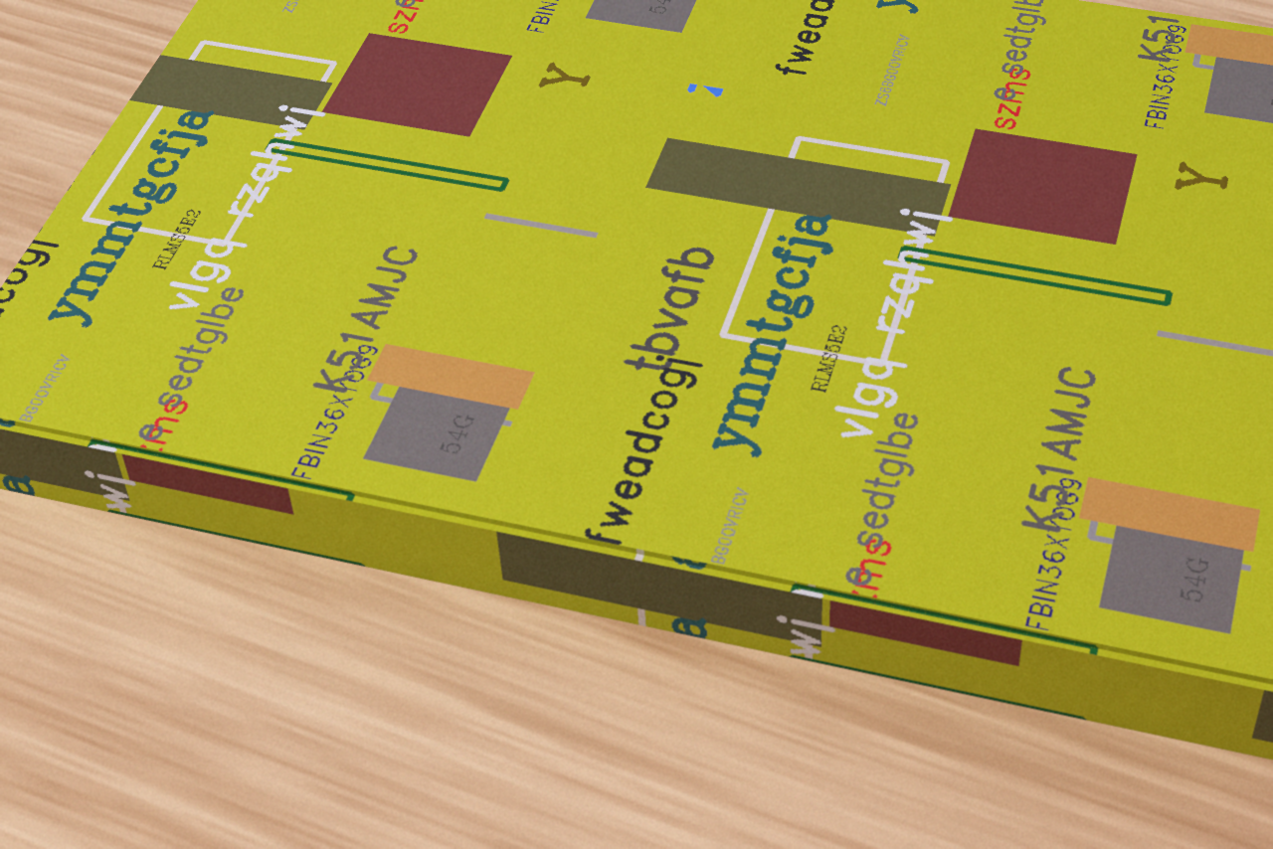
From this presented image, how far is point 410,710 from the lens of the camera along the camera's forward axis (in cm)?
29.5

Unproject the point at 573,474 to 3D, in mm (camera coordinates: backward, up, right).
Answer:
(-302, -6, -8)

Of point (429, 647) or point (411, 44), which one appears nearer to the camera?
point (429, 647)

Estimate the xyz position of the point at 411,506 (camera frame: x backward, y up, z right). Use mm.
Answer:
(-300, -10, -29)

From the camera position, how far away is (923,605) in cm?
28.5

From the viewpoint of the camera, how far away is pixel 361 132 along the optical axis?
1.148ft

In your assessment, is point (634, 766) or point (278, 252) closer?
point (634, 766)

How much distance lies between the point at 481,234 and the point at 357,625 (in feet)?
0.20

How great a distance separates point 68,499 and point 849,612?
0.11 m

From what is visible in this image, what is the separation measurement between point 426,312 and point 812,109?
0.225ft

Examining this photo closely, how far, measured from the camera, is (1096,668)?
0.28 metres

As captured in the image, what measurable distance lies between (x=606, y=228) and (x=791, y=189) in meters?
0.03

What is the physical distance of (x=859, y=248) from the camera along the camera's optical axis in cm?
32.8

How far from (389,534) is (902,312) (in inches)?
2.98

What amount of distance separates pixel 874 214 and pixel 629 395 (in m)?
0.05

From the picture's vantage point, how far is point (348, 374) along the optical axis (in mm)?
316

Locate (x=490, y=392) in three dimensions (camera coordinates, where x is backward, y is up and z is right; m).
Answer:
(-0.312, 0.004, -0.019)

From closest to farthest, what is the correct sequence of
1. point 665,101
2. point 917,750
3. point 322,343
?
point 917,750
point 322,343
point 665,101

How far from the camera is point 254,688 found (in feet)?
0.98

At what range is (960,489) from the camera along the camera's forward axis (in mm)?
297

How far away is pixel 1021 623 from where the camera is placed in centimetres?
28.2

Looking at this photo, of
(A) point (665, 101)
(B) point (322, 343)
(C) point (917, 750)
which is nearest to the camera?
(C) point (917, 750)
